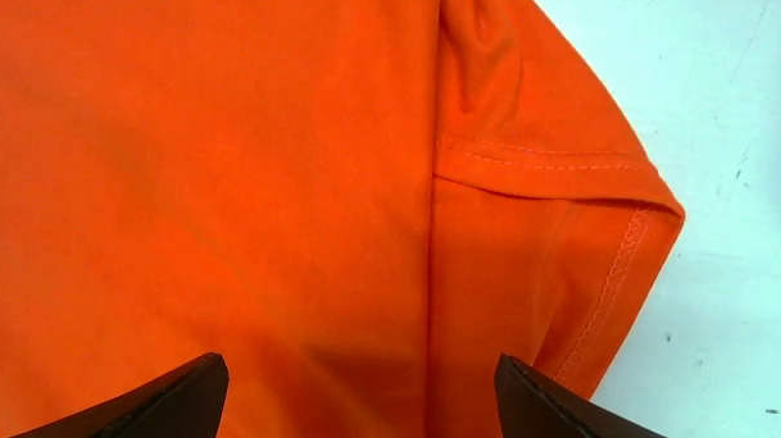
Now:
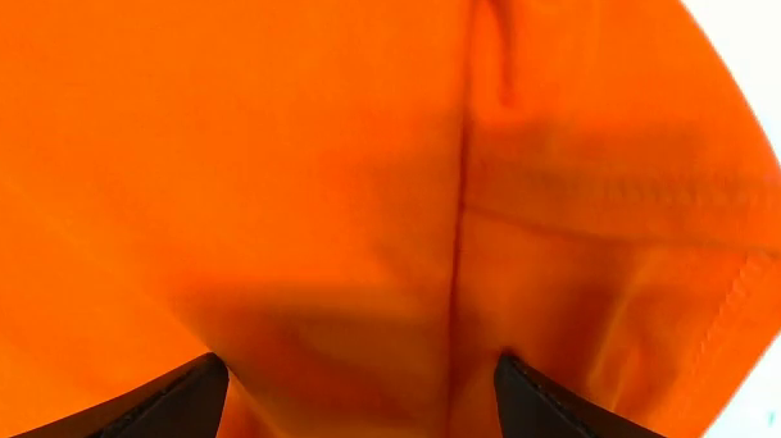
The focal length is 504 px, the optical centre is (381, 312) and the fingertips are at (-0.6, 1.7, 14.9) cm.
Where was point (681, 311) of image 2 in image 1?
[591, 255]
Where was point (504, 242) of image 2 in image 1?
[465, 203]
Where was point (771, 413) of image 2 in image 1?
[667, 335]
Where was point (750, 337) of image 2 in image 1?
[641, 273]
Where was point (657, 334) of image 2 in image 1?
[575, 272]
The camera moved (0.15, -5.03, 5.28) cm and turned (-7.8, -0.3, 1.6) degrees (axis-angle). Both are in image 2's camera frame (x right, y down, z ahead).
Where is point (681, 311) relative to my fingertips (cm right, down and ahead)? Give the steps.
Same point in image 1: (591, 255)
Lens distortion: small
Corrected for the turn = (591, 255) rotated by (7.8, 0.3, -1.6) degrees = (597, 178)
Disparity in y = 178 - 311 = -133 px
Pixels from centre = 178 - 312 = -134 px
Depth = (focal length * move down - pixels from centre * move ahead) / disparity = (504 * (-5.03) - (-134) * 5.28) / (-133) = (-2535.12 - (-707.52)) / (-133) = -1827.6 / (-133) = 13.7 cm
Right of the camera = (x - centre x) * depth / focal length = (681 - 381) * 13.7 / 504 = 8.2 cm
Down from the camera = (y - centre y) * depth / focal length = (311 - 312) * 13.7 / 504 = 0.0 cm
From the fingertips = (right, down, depth) - fingertips = (8.2, 0.0, 13.7) - (-0.6, 1.7, 14.9) = (8.8, -1.7, -1.2) cm
Would closing now pinch that exact spot? no
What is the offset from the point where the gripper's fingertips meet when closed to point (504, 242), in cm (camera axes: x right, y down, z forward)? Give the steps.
Same point in image 1: (465, 203)
Lens distortion: small
Corrected for the turn = (465, 203) rotated by (7.8, 0.3, -1.6) degrees = (467, 126)
Disparity in y = 126 - 242 = -116 px
Pixels from centre = 126 - 312 = -186 px
Depth = (focal length * move down - pixels from centre * move ahead) / disparity = (504 * (-5.03) - (-186) * 5.28) / (-116) = (-2535.12 - (-982.08)) / (-116) = -1553.04 / (-116) = 13.4 cm
Right of the camera = (x - centre x) * depth / focal length = (504 - 381) * 13.4 / 504 = 3.3 cm
Down from the camera = (y - centre y) * depth / focal length = (242 - 312) * 13.4 / 504 = -1.9 cm
From the fingertips = (right, down, depth) - fingertips = (3.3, -1.9, 13.4) - (-0.6, 1.7, 14.9) = (3.9, -3.6, -1.5) cm
Would closing now pinch that exact spot? no
